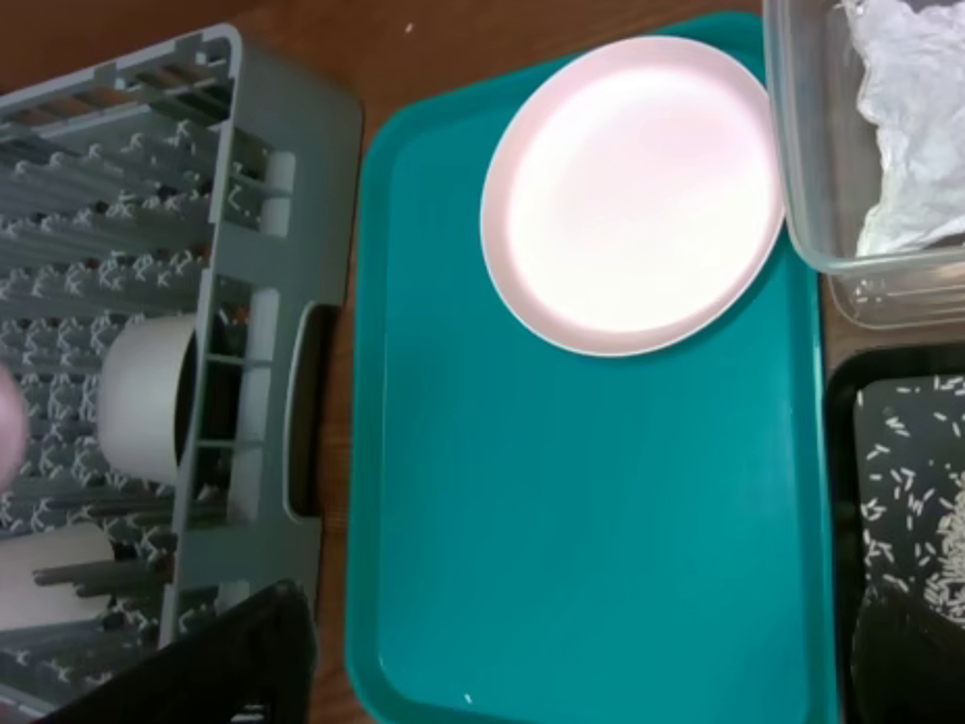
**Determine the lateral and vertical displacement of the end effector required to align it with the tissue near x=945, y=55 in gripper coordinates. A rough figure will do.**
You'd move 16cm right and 8cm up.

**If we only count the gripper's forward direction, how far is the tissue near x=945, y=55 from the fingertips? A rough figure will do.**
Around 27cm to go.

